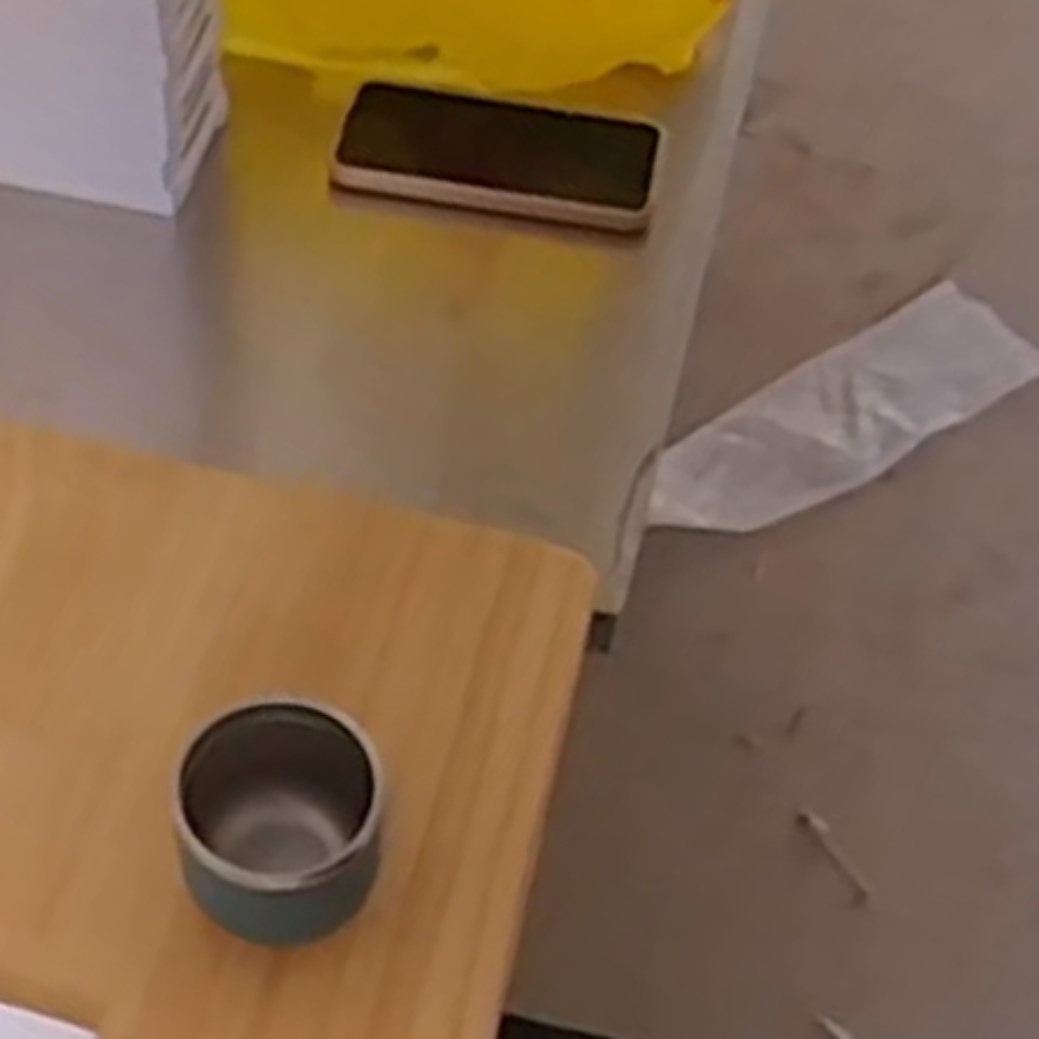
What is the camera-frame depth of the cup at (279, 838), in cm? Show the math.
Edges: (279, 697), (279, 949)
Real size parallel to the image plane ≈ 7.8 cm
Size in the image = 949 - 697 = 252 px
Focal length ≈ 1640 px
Distance from the camera = focal length × real size / size in the image = 1640 × 7.8 / 252 = 50.8 cm
